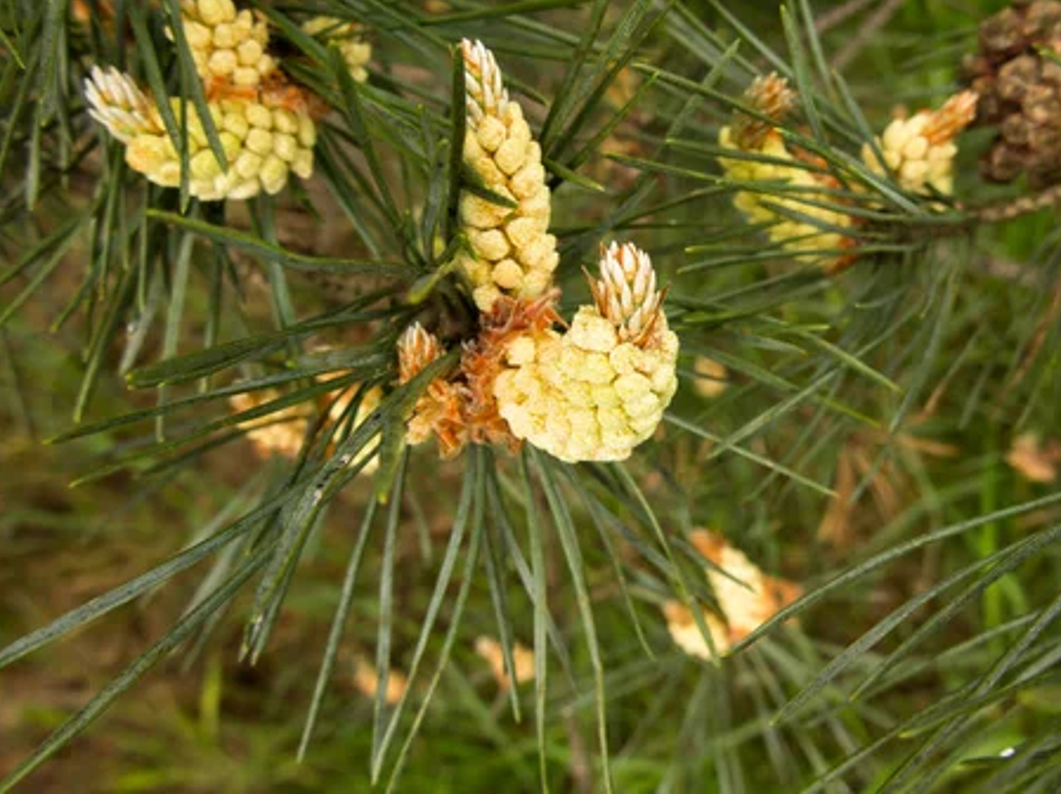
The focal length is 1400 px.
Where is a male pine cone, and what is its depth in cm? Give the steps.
Location: (511, 178)
Edges: (483, 46), (518, 298)
Apparent span = sqrt((518 - 483)^2 + (298 - 46)^2) = 254 px
Physical span: about 3.3 cm
Distance = focal length * physical span / apparent span = 1400 * 3.3 / 254 = 18.2 cm
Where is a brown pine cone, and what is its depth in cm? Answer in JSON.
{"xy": [1055, 93], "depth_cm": 24.2}
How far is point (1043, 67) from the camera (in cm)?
24.4
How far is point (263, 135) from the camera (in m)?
0.204
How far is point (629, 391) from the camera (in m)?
0.178
